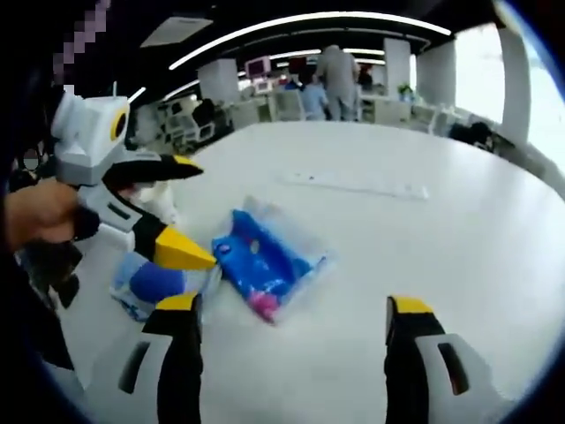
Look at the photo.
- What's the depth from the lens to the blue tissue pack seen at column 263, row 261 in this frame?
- Estimated at 8.0 inches.
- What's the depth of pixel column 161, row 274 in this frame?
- Estimated at 8.0 inches.
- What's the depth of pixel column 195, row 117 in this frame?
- Estimated at 99.4 inches.
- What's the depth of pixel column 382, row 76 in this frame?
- Estimated at 143.8 inches.
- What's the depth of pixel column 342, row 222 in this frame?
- Estimated at 10.4 inches.
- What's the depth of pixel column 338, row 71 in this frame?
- Estimated at 70.8 inches.
